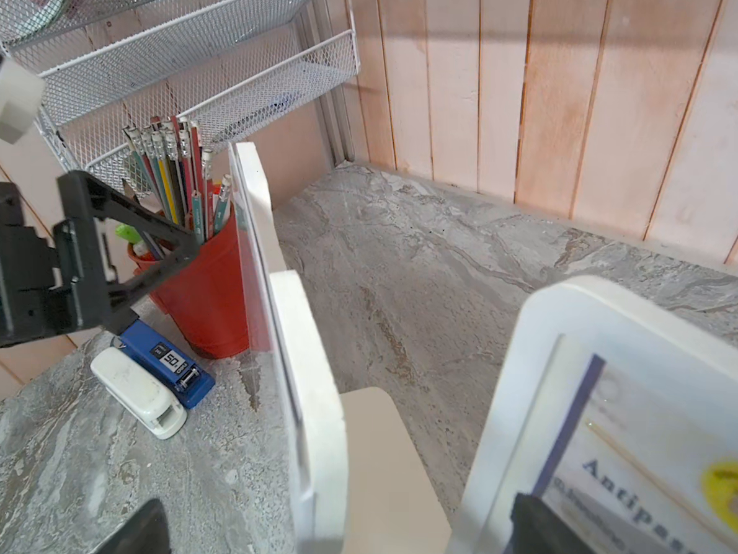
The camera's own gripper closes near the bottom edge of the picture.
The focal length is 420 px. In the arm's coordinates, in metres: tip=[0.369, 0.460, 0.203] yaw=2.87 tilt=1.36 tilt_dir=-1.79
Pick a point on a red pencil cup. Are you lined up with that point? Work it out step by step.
Red pencil cup: at (201, 296)
Going straight down, the gripper lands: below the picture
Gap right in the picture ≈ -0.157 m
Gap up in the picture ≈ 0.228 m
Picture right, in the arm's axes = (cos(yaw), sin(yaw)) = (cos(2.87), sin(2.87)) = (-0.963, 0.268)
Picture up, in the arm's axes = (-sin(yaw), cos(yaw)) = (-0.268, -0.963)
Move = gap right × picture right + gap up × picture up = -0.157 × (-0.963, 0.268) + 0.228 × (-0.268, -0.963) = (0.090, -0.262) m
Goal = tip + move = (0.369, 0.460) + (0.090, -0.262) = (0.459, 0.198) m
Length of the move = √(0.090² + (-0.262)²) = 0.277 m
Lined up (within 0.02 m)? 0.277 ≥ 0.02, so no
